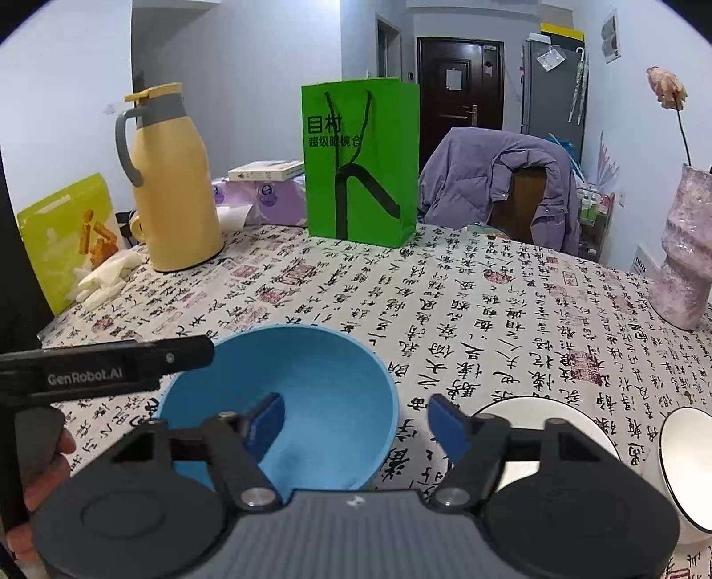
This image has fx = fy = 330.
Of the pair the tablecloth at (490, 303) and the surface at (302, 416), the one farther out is the tablecloth at (490, 303).
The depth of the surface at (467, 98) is 363 cm.
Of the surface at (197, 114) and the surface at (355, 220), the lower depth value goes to the surface at (355, 220).
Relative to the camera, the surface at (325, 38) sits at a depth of 201 cm.
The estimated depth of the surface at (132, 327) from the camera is 38 cm.
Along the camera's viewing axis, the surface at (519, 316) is 38 cm out.
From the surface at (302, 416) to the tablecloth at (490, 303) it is 28 cm.
